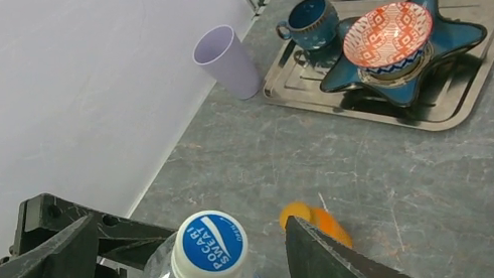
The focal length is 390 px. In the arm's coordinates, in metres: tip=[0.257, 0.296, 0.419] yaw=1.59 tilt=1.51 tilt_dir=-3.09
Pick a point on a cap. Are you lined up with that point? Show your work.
Cap: pixel (211, 244)
Going straight down, the gripper lands at: (219, 243)
Error right in the picture: about -0.003 m
Error up in the picture: about 0.000 m
Picture right, in the arm's axes = (cos(yaw), sin(yaw)) = (cos(1.59), sin(1.59)) = (-0.019, 1.000)
Picture up, in the arm's axes = (-sin(yaw), cos(yaw)) = (-1.000, -0.019)
Move = error right * picture right + error up * picture up = -0.003 * (-0.019, 1.000) + 0.000 * (-1.000, -0.019) = (0.000, -0.003) m
Target = tip + move = (0.257, 0.296) + (0.000, -0.003) = (0.257, 0.293) m
Length of the move = sqrt(0.000^2 + (-0.003)^2) = 0.003 m
Lined up (within 0.02 m)? 0.003 < 0.02, so yes
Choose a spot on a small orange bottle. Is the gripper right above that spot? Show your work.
Small orange bottle: pixel (316, 215)
Going straight down, the gripper lands at: (219, 243)
Error right in the picture: about -0.040 m, after correcting for the viewing angle (in raw pixels, the point is right of the landing spot)
Error up in the picture: about 0.156 m
Picture right, in the arm's axes = (cos(yaw), sin(yaw)) = (cos(1.59), sin(1.59)) = (-0.019, 1.000)
Picture up, in the arm's axes = (-sin(yaw), cos(yaw)) = (-1.000, -0.019)
Move = error right * picture right + error up * picture up = -0.040 * (-0.019, 1.000) + 0.156 * (-1.000, -0.019) = (-0.155, -0.043) m
Target = tip + move = (0.257, 0.296) + (-0.155, -0.043) = (0.102, 0.253) m
Length of the move = sqrt((-0.155)^2 + (-0.043)^2) = 0.161 m
Lined up (within 0.02 m)? 0.161 >= 0.02, so no
